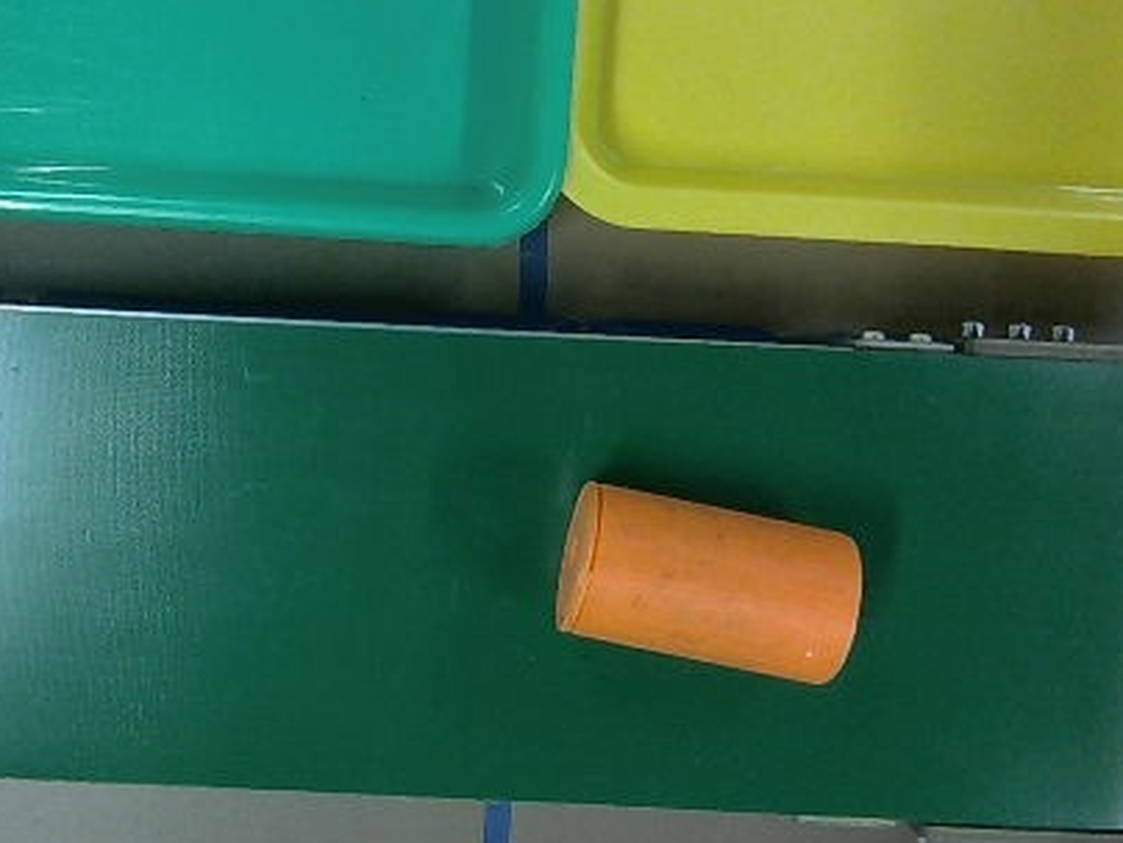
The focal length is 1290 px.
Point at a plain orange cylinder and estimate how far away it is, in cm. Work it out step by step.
Position in the image: (665, 574)
Endpoints: (566, 554), (857, 615)
Size in the image = √((857 − 566)² + (615 − 554)²) = 297 px
True size ≈ 8.7 cm
Depth = focal length × true size ÷ size in the image = 1290 × 8.7 ÷ 297 = 37.8 cm
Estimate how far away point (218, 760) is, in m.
0.416
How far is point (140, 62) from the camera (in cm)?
45.1
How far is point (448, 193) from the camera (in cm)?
44.7
